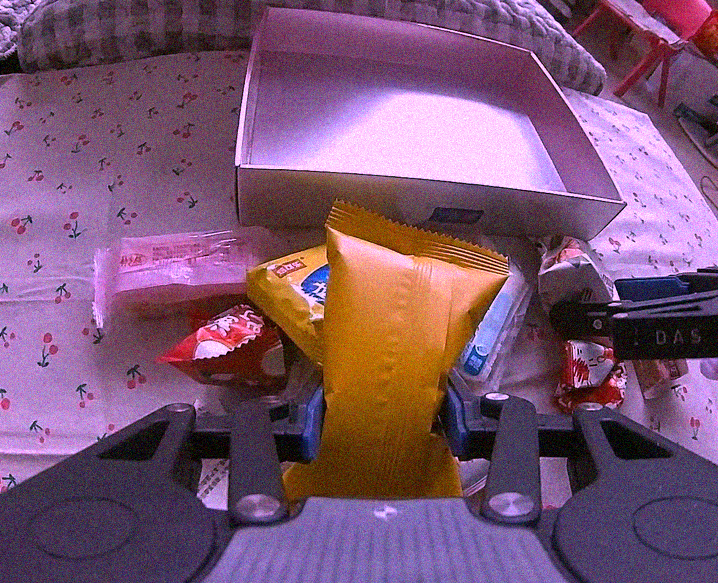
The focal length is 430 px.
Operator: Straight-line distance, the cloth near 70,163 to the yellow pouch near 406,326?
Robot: About 0.263 m.
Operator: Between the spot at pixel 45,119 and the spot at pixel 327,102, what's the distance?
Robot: About 0.232 m.
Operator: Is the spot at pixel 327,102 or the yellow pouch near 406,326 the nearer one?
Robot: The yellow pouch near 406,326.
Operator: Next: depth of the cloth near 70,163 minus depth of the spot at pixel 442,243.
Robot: About 0.084 m.
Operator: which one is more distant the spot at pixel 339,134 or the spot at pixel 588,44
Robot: The spot at pixel 588,44.
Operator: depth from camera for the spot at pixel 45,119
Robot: About 0.253 m.
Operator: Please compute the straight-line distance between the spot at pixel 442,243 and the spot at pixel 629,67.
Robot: About 1.887 m.
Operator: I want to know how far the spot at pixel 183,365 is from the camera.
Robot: About 0.161 m.
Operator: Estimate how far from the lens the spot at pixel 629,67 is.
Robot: About 1.372 m.
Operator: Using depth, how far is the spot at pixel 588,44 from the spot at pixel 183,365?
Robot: About 1.900 m.
